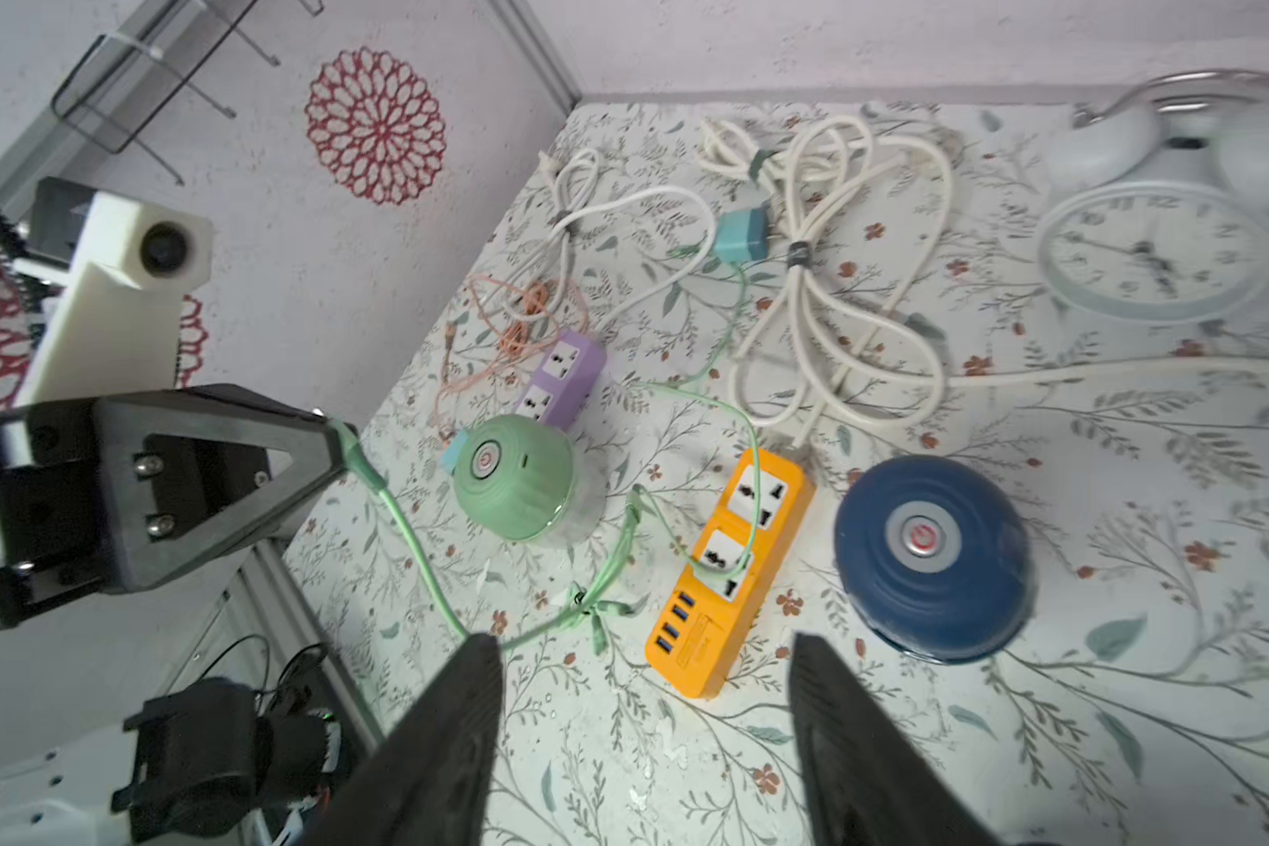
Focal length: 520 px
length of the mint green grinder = 5.1 in
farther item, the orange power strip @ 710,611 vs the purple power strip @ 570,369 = the purple power strip
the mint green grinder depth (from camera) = 15.0 in
